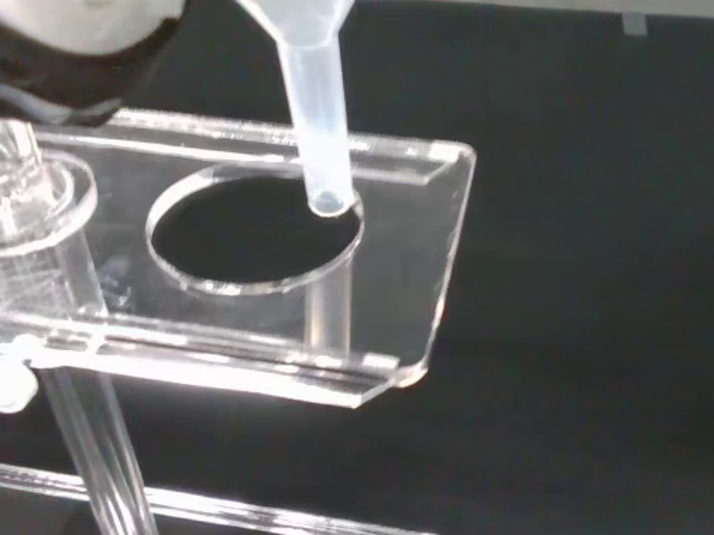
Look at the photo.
Of the spot at pixel (65, 146) and the spot at pixel (512, 188), the one in front from the camera's view is the spot at pixel (65, 146).
Along the camera's viewing axis, the spot at pixel (466, 69) is 63cm out.
From where the picture was taken, the spot at pixel (429, 445) is about 37cm away.
The spot at pixel (512, 188) lies at a distance from the spot at pixel (435, 119) of about 9cm.
From the lens, the spot at pixel (435, 119) is about 58cm away.
